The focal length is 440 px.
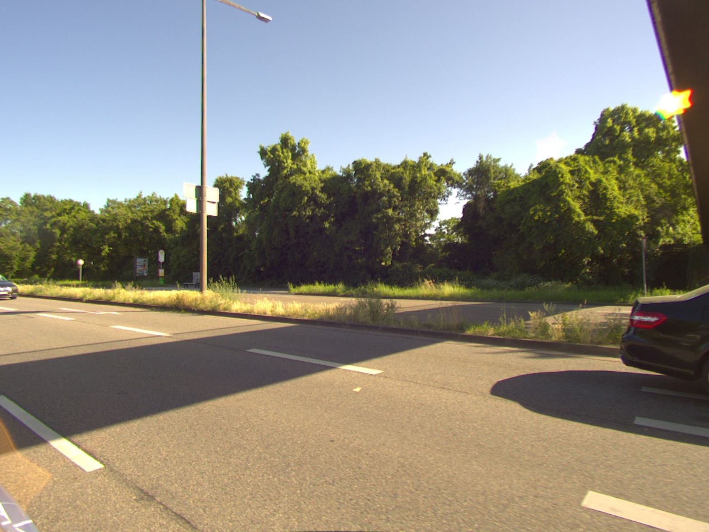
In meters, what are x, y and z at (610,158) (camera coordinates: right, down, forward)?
(23.24, -9.44, 41.04)

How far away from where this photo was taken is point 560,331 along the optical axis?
844 cm

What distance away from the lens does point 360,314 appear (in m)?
11.4

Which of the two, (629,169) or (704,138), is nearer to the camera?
(704,138)

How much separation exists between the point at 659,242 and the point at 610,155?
28.2 feet

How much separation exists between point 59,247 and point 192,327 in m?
69.8

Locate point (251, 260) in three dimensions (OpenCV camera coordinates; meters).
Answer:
(-10.00, -0.54, 42.32)

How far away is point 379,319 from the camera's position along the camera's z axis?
1085cm

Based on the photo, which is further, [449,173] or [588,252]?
[449,173]

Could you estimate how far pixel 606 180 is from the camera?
91.4 feet

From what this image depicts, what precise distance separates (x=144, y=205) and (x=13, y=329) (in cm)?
5042

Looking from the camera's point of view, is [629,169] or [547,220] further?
[629,169]

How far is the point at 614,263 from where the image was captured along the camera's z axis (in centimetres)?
2998

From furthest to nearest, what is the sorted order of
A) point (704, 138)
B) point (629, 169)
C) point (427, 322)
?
point (629, 169) → point (704, 138) → point (427, 322)

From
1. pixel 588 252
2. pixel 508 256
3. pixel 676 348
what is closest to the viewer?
pixel 676 348

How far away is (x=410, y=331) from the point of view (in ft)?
32.5

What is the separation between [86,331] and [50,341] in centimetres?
149

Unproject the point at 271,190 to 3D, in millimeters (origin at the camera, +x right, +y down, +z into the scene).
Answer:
(-8014, -7037, 42274)

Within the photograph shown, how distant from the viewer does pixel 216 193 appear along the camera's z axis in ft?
55.9

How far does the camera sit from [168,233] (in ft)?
177

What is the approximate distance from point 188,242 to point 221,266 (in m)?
7.49

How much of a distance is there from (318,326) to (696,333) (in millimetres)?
7540

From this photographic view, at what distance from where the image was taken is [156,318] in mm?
13011
